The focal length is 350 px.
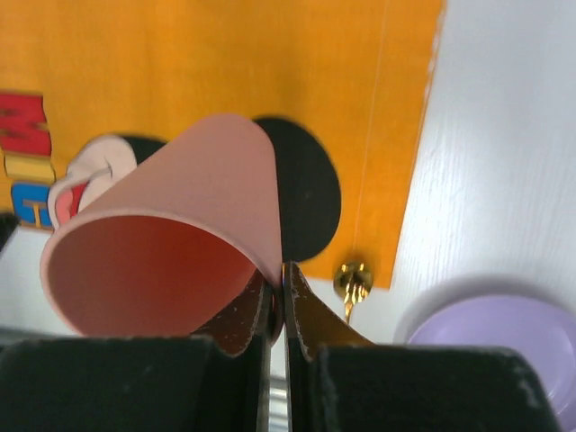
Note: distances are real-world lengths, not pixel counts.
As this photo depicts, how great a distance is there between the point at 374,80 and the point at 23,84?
1.325ft

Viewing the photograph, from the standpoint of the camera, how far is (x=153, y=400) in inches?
1.20

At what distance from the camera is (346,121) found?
0.351m

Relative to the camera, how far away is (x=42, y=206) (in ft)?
1.507

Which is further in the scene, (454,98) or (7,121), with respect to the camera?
(7,121)

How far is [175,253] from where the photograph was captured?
0.198 metres

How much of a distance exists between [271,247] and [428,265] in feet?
0.959

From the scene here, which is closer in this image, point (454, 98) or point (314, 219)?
point (454, 98)

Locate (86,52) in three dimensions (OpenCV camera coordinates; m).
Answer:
(-0.222, -0.184, 0.385)

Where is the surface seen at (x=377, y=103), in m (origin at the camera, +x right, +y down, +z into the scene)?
(0.087, -0.112, 0.341)

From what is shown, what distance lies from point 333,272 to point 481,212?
0.543ft

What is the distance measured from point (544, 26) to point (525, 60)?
28 mm

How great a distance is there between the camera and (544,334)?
1.224ft

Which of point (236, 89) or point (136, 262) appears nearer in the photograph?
point (136, 262)

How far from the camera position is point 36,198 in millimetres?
457

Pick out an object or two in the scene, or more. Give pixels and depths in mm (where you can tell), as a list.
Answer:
- cup (172, 243)
- spoon (353, 281): 379 mm
- placemat (225, 55): 356 mm

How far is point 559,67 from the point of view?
30.4cm

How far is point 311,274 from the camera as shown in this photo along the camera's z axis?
1.340 ft
